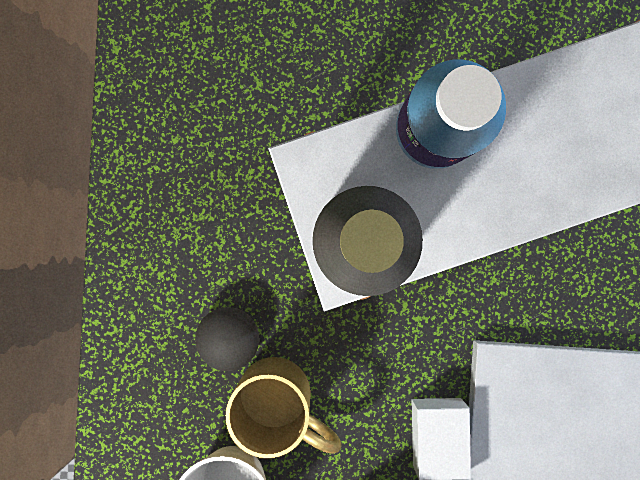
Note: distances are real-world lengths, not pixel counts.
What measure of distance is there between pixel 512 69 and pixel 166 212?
394 millimetres

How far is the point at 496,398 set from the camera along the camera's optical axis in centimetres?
84.8

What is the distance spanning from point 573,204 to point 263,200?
0.353m

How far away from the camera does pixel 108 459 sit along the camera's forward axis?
34.40 inches

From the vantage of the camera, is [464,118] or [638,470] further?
[638,470]

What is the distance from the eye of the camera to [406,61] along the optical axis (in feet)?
2.864

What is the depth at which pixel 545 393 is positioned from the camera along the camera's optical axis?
0.848m

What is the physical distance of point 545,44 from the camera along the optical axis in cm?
87.3

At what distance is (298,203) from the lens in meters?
0.589

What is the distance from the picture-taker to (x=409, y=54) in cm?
87.3

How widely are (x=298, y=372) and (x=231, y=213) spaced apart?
15.8 cm

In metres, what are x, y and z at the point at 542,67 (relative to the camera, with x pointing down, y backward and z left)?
(-0.107, -0.589, -0.138)

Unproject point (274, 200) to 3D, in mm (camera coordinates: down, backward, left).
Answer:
(-36, -873, 42)

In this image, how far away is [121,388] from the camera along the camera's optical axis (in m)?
0.874

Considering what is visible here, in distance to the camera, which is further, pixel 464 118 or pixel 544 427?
pixel 544 427

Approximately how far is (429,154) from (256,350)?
1.211 ft

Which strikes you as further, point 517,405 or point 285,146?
point 517,405
